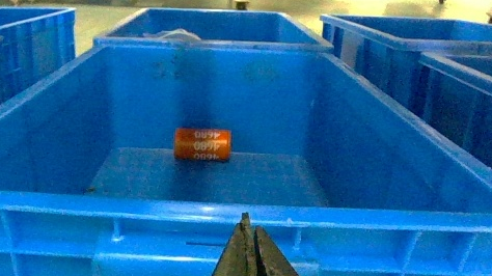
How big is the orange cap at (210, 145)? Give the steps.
Real span ≈ 7.7 cm
Opposite edges: (174, 145), (230, 145)
Span in pixels = 230 - 174 = 56 px
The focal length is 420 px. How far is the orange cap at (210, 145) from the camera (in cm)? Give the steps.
Distance = focal length × real span / span in pixels = 420 × 7.7 / 56 = 57.8 cm
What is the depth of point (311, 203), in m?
0.51
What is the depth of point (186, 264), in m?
0.19
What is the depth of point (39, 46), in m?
0.83
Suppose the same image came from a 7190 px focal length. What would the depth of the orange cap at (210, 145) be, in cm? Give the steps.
Distance = focal length × real span / span in pixels = 7190 × 7.7 / 56 = 988.6 cm
